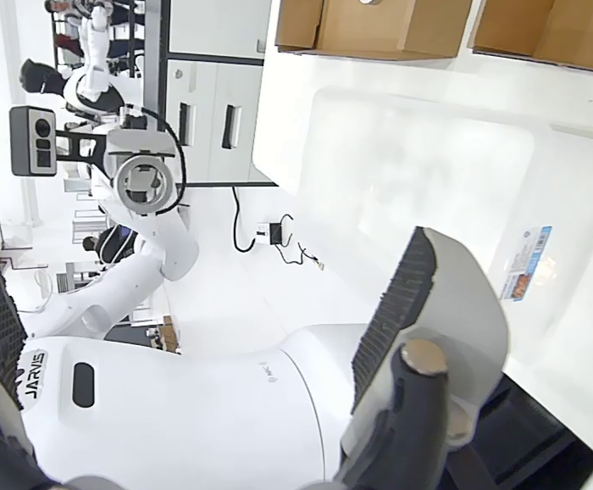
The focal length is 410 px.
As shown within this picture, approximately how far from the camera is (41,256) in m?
5.398

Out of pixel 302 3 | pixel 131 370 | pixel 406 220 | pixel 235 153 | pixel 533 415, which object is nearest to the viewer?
pixel 131 370

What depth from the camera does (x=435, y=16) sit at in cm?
41.3

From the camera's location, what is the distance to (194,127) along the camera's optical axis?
109.2cm

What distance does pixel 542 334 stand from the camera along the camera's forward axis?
38.4cm

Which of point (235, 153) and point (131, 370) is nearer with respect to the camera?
point (131, 370)

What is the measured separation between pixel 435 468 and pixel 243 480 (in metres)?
0.424

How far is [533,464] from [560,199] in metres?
0.567

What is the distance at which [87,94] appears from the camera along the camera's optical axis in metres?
1.811

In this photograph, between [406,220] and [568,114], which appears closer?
[568,114]

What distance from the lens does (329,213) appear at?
2.221 ft

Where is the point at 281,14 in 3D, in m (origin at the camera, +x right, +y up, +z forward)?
(-0.027, 0.360, 0.637)

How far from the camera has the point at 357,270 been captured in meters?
0.614

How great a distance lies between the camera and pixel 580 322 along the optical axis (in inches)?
14.04

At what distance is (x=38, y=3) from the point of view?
14.511 feet

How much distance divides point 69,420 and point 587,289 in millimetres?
470

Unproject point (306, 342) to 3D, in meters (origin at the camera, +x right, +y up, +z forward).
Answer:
(0.006, -0.134, 0.568)

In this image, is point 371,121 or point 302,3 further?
point 302,3

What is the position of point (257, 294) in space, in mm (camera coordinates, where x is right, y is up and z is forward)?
(-285, -330, 2679)

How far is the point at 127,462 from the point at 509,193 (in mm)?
442

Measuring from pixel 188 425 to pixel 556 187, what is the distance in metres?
0.414

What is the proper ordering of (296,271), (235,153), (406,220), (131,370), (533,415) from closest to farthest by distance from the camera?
1. (131,370)
2. (406,220)
3. (533,415)
4. (235,153)
5. (296,271)

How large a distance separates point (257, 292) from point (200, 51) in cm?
184.9
